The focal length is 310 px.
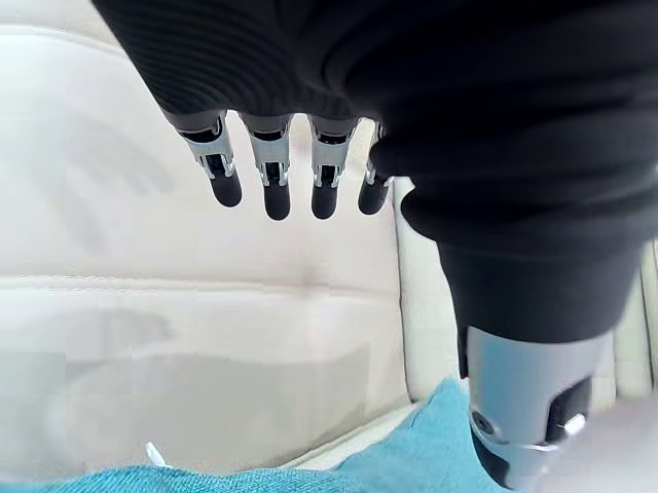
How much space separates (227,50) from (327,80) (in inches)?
0.83

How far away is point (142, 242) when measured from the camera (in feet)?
0.730

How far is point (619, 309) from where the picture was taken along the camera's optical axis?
2.22 inches

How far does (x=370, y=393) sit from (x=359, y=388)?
0.022 metres

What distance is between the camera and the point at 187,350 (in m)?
0.235

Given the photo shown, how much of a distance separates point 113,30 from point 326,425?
35.0 centimetres

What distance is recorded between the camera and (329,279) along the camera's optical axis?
36.7cm

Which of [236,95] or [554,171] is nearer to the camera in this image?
[554,171]

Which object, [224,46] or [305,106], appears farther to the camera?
[305,106]

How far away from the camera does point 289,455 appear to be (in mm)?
291

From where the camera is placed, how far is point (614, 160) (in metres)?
0.043

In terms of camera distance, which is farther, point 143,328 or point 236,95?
point 143,328

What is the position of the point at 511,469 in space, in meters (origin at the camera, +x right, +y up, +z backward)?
(0.045, -0.055, -0.080)

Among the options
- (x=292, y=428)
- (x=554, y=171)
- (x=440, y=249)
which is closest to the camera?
(x=554, y=171)

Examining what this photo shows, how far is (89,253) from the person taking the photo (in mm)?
200

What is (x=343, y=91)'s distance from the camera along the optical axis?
0.062m

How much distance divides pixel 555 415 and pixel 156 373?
0.235 metres

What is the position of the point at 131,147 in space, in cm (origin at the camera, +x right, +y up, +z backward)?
(-14.8, 7.7, -22.2)

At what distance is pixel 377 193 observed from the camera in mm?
164

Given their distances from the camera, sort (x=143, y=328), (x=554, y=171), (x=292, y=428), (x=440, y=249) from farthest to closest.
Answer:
(x=292, y=428) > (x=143, y=328) > (x=440, y=249) > (x=554, y=171)

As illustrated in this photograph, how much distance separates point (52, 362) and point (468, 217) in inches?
9.24

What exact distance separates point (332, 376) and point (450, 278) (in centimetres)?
30.8

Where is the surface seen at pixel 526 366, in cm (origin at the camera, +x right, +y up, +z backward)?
(3.8, -2.2, -6.3)
